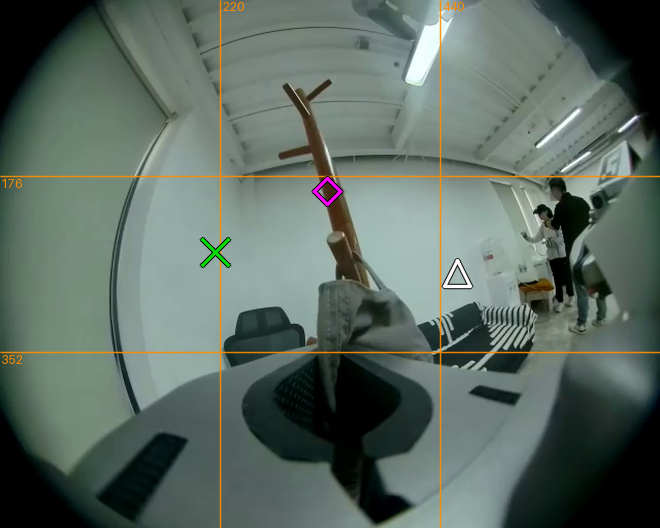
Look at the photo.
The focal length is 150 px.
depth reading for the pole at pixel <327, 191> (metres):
0.24
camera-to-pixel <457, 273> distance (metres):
1.73
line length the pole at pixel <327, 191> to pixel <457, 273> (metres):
2.24
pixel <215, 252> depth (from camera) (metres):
1.05
